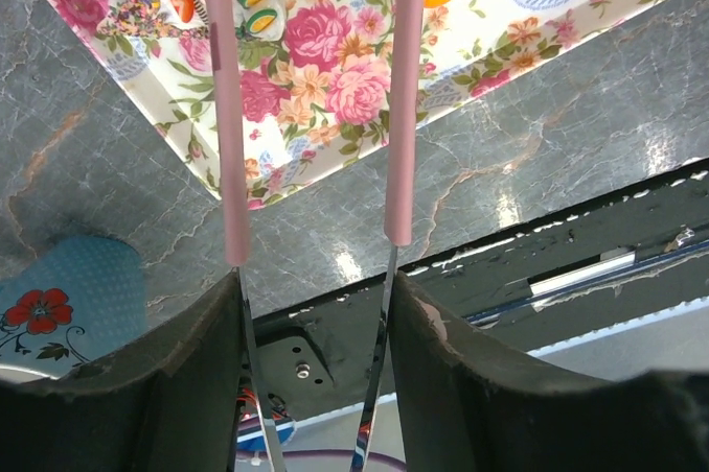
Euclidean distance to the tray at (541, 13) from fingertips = 6.4 inches.
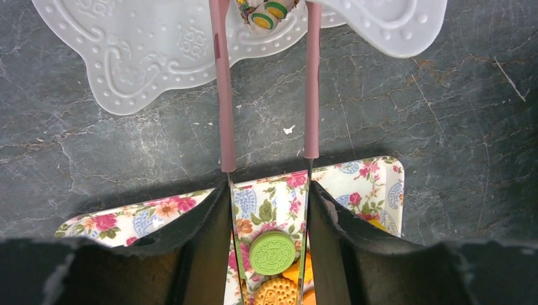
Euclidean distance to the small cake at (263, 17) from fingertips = 3.9 inches.
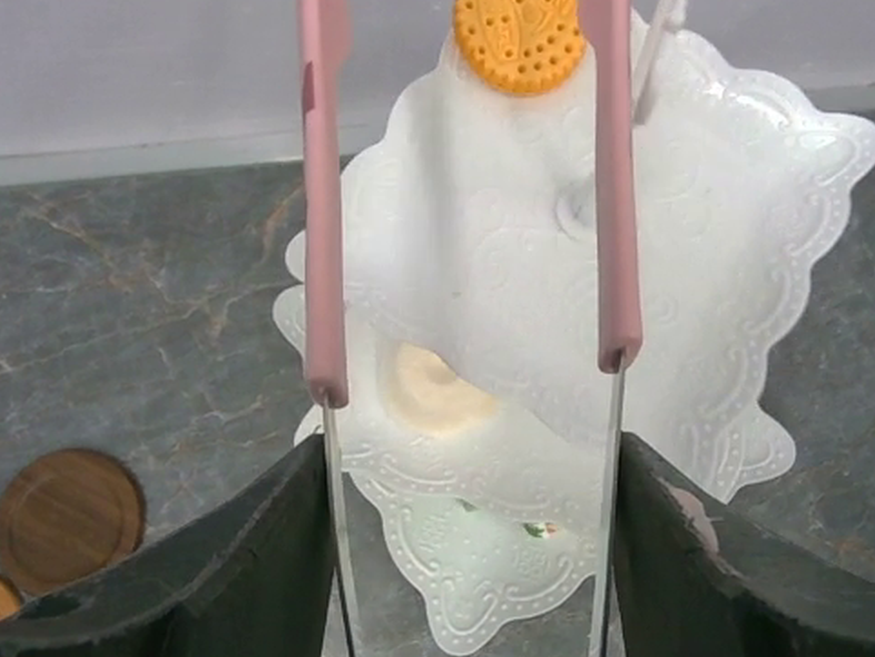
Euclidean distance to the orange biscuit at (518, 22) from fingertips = 6.9 inches.
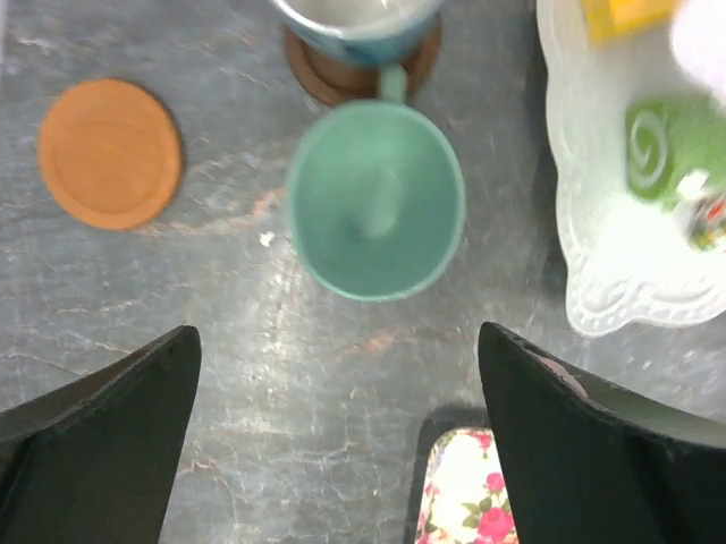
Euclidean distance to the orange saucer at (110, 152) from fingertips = 8.8 inches.
